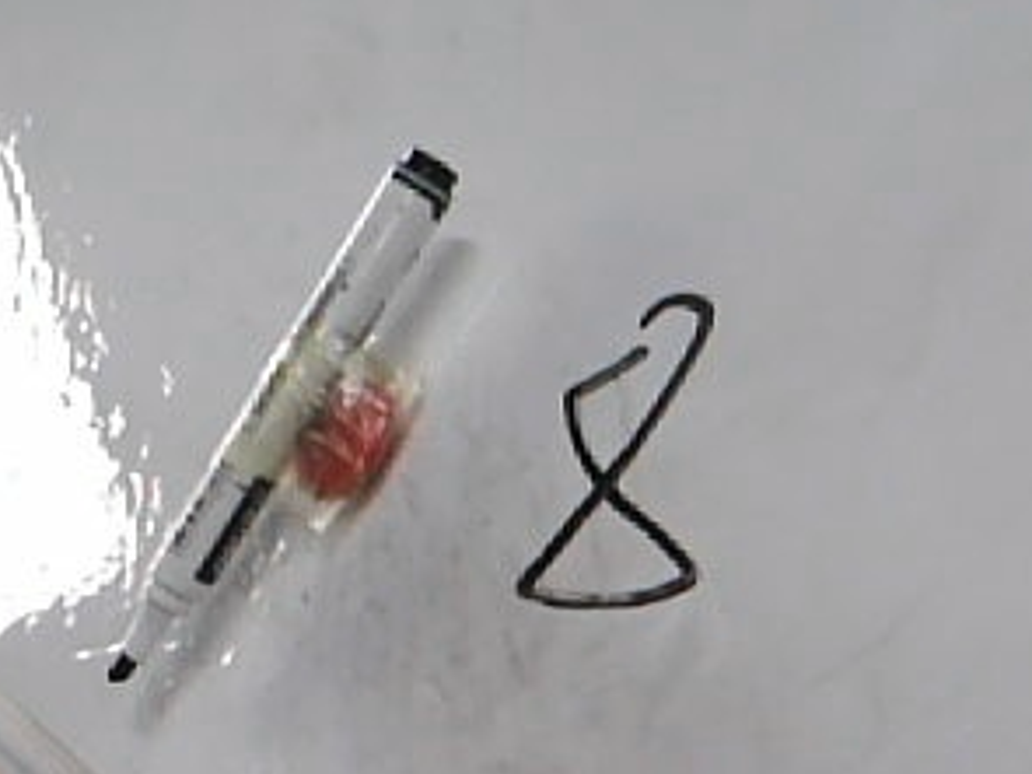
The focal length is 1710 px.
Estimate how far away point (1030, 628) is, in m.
0.267
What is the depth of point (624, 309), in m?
0.352
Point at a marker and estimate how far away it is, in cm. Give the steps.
Location: (337, 316)
Edge pixels: (120, 681), (434, 158)
Apparent size = sqrt((434 - 120)^2 + (681 - 158)^2) = 610 px
Real size: about 14.8 cm
Distance from the camera = focal length * real size / apparent size = 1710 * 14.8 / 610 = 41.5 cm
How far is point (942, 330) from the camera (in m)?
0.298
